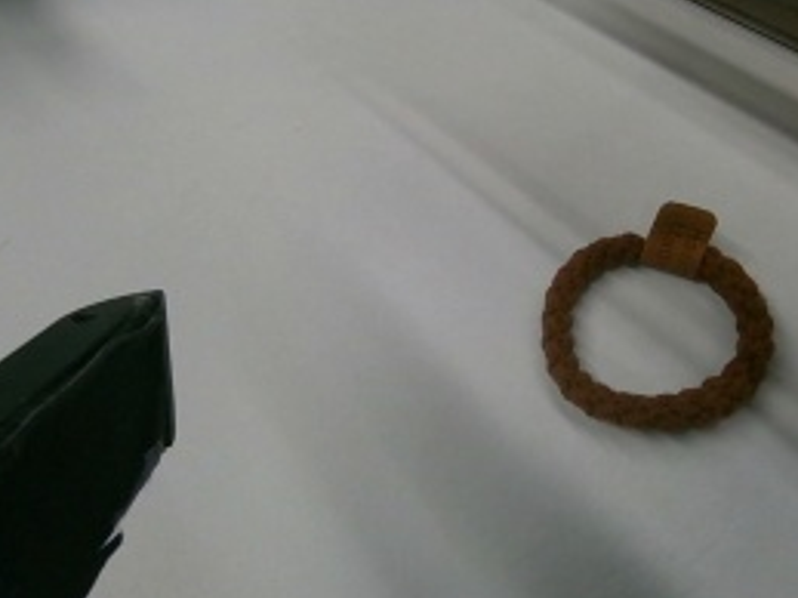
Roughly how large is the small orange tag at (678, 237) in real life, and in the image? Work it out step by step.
Actual size ≈ 1.7 cm
Edges: (666, 270), (691, 207)
Size in the image = √((691 - 666)² + (270 - 207)²) = 68 px
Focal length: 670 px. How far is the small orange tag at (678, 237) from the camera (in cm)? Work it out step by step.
Depth = focal length · actual size / size in the image = 670 · 1.7 / 68 = 16.8 cm
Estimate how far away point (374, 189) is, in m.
0.20
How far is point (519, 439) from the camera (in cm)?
15.8
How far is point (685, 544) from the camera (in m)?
0.14
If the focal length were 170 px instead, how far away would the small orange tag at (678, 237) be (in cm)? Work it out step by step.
Depth = focal length · actual size / size in the image = 170 · 1.7 / 68 = 4.2 cm
